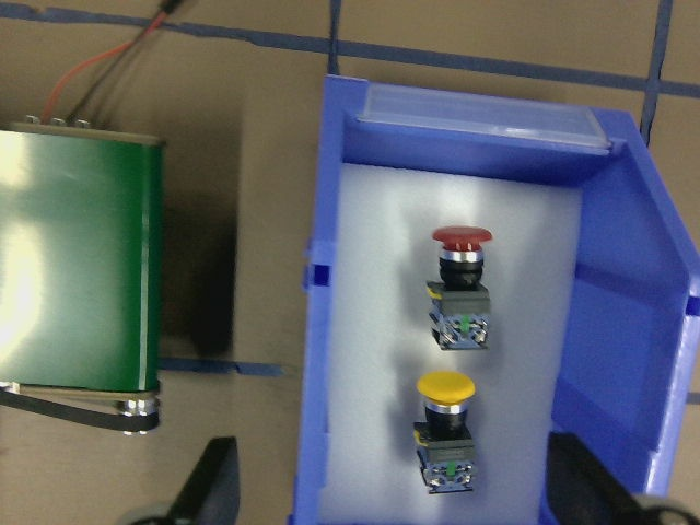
> I'd like to know the distance between the yellow button near column 445, row 430 and the red button near column 462, row 287.
9.8 centimetres
> Range to the red button near column 462, row 287?
32.9 centimetres
> In the actual world, the surface at column 380, row 373 is how far from the surface at column 356, row 69?
21.8 centimetres
> How far back from the lens is the yellow button near column 445, row 430?
34.2 centimetres
> Between the surface at column 273, row 189 and the surface at column 55, row 237, how far is it?
14.3 centimetres
> The surface at column 135, row 312 or the surface at column 138, row 505: which one is nearer the camera?
the surface at column 135, row 312
